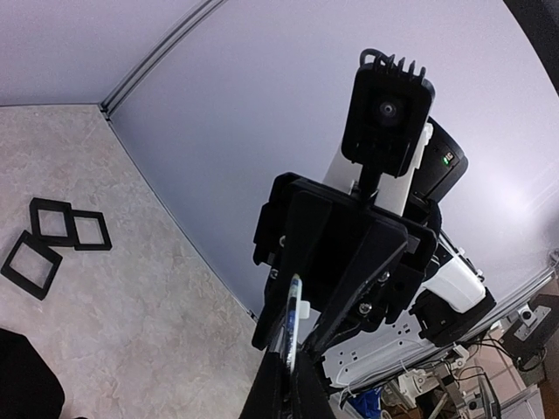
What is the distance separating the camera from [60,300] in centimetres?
32.5

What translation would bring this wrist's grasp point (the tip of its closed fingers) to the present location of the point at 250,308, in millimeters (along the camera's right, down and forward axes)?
(-73, 207, 659)

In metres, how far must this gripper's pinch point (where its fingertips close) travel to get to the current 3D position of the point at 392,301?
0.103

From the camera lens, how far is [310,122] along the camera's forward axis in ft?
2.044

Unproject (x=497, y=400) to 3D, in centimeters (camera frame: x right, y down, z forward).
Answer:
(49.5, 43.9, 47.1)

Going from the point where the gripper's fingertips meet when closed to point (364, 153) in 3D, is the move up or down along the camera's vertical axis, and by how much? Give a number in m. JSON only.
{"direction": "up", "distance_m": 0.078}

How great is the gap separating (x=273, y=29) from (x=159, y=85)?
0.301 meters

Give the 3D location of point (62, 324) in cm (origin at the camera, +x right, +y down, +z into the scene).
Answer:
(-28.1, 15.3, 30.8)

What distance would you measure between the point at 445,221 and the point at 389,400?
1023 mm

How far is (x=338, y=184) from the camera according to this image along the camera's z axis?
0.583 ft

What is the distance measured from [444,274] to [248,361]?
435mm

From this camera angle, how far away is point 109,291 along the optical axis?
40.9 cm

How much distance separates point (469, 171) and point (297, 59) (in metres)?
0.445

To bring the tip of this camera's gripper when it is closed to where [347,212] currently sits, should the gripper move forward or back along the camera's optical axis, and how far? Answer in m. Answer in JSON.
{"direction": "forward", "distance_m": 0.056}

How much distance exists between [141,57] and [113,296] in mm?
535

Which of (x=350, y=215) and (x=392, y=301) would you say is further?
(x=392, y=301)

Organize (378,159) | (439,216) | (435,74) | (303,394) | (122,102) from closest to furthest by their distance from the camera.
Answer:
(303,394), (378,159), (439,216), (435,74), (122,102)

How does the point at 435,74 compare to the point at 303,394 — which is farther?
the point at 435,74

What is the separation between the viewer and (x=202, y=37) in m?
0.617

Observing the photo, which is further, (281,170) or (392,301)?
(281,170)

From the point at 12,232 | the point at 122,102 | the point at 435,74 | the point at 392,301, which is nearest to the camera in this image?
the point at 392,301

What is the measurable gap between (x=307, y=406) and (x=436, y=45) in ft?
2.269

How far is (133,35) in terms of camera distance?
51.9 centimetres

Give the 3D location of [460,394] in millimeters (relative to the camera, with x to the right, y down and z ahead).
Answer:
(523, 542, 656)

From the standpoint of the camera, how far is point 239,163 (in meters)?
0.672

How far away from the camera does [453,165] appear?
0.721 feet

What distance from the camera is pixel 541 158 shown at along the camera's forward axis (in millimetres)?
532
